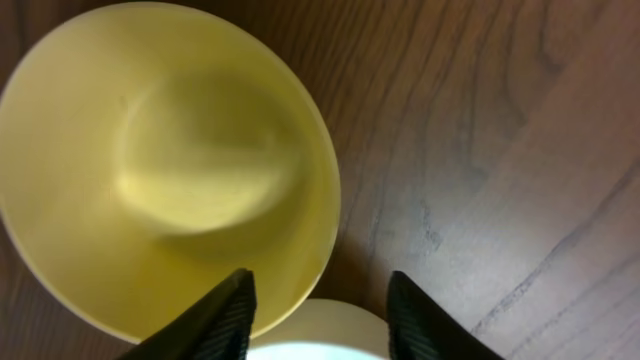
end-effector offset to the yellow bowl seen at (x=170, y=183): left 70 mm / up 5 mm / forward 67 mm
